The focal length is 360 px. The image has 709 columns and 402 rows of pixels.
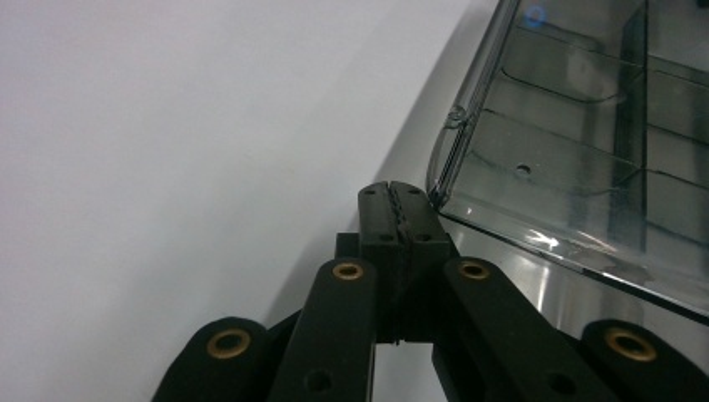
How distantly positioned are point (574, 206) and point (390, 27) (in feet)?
0.431

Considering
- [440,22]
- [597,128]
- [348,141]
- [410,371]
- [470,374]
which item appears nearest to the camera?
[470,374]

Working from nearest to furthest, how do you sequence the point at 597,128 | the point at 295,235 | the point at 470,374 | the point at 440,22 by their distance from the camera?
the point at 470,374 → the point at 295,235 → the point at 597,128 → the point at 440,22

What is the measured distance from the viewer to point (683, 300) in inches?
4.58

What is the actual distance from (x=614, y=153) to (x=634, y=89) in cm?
5.1

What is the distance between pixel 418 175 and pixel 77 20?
0.638 feet

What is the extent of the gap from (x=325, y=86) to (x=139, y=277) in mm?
112

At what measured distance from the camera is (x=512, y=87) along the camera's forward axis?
18.8 centimetres

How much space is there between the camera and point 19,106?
0.155m

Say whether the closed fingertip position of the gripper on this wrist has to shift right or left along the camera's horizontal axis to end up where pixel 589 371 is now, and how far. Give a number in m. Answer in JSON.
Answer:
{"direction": "right", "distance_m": 0.023}

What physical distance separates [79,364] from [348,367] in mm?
99

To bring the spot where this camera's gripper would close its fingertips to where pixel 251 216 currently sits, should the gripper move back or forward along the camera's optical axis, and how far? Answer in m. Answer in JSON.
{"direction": "forward", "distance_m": 0.020}

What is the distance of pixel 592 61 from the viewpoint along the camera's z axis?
7.95 inches

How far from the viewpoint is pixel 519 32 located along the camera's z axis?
0.207 metres

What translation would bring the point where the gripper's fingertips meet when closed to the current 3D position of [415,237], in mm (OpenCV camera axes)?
(4, 0, -33)

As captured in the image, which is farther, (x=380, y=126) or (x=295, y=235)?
(x=380, y=126)

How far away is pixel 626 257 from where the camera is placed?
12.9 centimetres

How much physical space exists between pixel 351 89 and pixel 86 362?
143 mm

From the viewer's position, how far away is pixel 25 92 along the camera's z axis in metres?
0.159

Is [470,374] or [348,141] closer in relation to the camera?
[470,374]

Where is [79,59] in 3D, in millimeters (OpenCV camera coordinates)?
(-132, -68, 173)

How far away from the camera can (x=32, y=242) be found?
12.3cm

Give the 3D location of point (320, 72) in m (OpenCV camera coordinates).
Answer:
(-0.017, -0.063, 0.178)

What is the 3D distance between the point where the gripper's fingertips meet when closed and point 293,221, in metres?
0.038

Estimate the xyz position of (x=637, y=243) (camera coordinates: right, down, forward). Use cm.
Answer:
(10.6, 1.6, 13.5)

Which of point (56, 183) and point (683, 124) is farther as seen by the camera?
point (683, 124)

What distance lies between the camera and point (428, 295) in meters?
0.079
